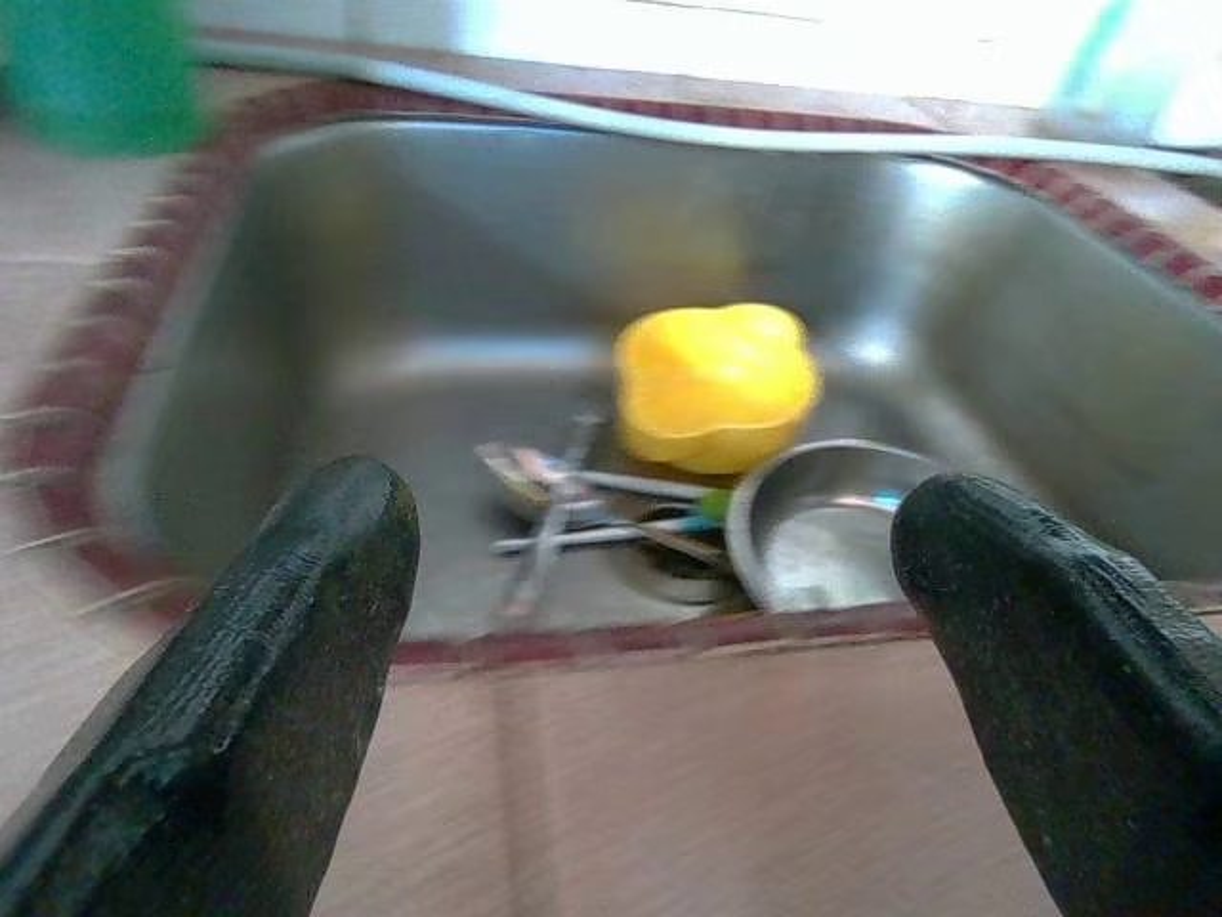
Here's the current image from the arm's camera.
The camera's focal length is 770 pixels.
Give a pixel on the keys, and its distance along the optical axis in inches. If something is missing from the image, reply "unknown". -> unknown
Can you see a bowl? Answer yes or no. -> yes
